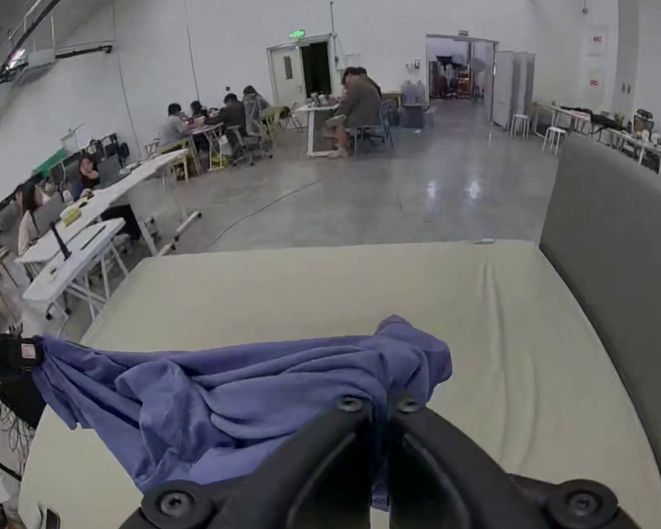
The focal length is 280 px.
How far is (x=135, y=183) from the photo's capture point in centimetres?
184.4

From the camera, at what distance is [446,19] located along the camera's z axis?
425.4 centimetres

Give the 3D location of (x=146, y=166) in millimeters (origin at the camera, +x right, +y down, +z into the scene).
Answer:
(-1766, -897, 2262)

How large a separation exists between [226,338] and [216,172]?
4.254 m

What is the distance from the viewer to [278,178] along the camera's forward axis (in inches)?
140.47

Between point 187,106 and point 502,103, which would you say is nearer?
point 502,103

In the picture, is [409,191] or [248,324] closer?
[248,324]

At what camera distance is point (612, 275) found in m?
0.521

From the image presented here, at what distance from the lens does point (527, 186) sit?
2.655m

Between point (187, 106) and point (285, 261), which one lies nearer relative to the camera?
point (285, 261)

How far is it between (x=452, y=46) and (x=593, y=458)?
302.25 inches

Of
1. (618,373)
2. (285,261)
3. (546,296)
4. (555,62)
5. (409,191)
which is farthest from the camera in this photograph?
(555,62)

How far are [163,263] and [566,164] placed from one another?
5.880 ft

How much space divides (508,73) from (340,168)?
14.337 feet

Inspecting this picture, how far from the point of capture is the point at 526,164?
3.239m

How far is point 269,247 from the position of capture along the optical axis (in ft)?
7.189

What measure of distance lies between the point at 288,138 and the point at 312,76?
1693 millimetres

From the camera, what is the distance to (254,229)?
2478 millimetres

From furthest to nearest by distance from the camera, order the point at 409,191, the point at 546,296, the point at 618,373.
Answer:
the point at 409,191 → the point at 546,296 → the point at 618,373

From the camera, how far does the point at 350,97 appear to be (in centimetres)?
324.8

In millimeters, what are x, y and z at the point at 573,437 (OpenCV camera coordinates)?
(539, 409, 403)

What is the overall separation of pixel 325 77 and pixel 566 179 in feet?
20.646

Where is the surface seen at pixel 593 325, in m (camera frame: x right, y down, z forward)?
(0.804, 0.195, 0.607)
